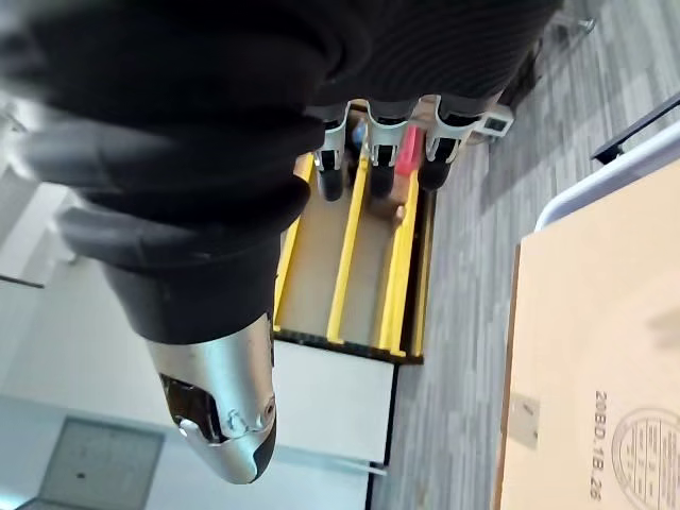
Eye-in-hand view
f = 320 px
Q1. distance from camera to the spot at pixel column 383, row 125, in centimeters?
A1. Estimated at 12.5cm.

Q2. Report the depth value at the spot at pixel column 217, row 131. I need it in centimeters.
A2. That's 4.0cm.

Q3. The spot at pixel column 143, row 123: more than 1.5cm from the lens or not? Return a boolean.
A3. true

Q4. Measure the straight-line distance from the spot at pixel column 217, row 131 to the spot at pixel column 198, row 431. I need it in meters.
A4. Close to 0.077m.

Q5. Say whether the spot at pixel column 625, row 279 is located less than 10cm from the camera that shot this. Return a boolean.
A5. false

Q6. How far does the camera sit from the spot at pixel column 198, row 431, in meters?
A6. Depth: 0.084m.

